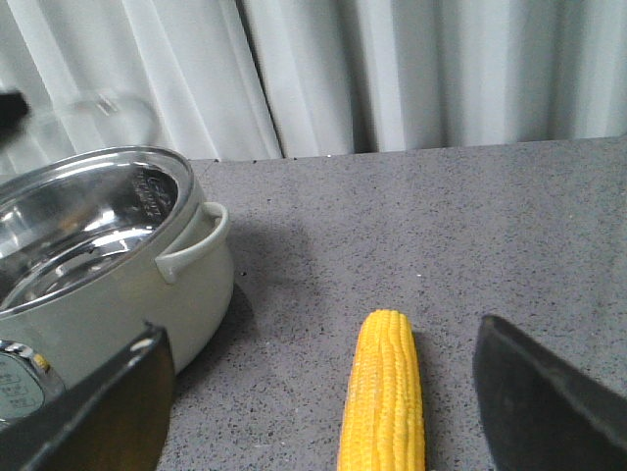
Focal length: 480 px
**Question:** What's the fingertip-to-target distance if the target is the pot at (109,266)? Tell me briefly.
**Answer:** Looks like 24.9 cm.

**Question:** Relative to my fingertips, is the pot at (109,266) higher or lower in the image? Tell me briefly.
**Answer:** In the image, the pot at (109,266) appears higher than the fingertips.

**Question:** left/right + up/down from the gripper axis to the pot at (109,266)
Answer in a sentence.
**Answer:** Move the gripper 13.7 cm left and 6.8 cm down.

